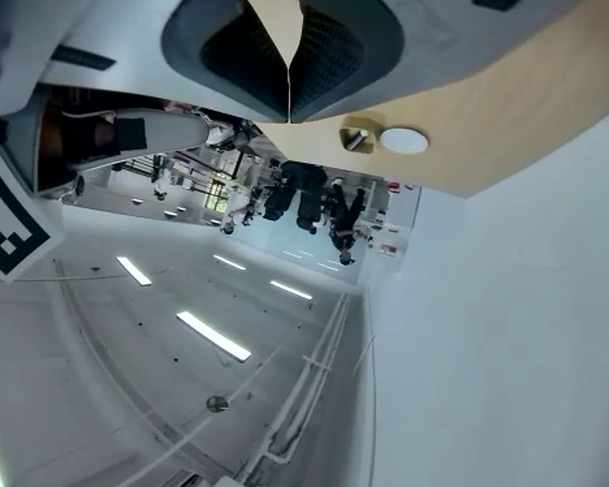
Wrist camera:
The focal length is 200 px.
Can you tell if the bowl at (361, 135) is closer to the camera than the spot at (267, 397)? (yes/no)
Yes.
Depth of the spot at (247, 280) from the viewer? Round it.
The camera is 5.3 meters from the spot at (247, 280).
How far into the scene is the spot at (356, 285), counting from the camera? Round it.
About 4.8 meters from the camera.
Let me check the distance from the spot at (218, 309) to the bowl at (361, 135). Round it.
roughly 4.6 meters
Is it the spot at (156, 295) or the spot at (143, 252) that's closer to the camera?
That's the spot at (156, 295).
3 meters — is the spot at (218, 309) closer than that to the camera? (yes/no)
No.
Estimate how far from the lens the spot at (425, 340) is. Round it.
Its depth is about 0.9 meters.
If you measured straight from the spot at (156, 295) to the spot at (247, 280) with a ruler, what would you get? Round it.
Estimated: 2.3 meters.
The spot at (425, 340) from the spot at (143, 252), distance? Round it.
Looks like 6.0 meters.
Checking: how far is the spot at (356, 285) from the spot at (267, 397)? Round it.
Roughly 3.2 meters.
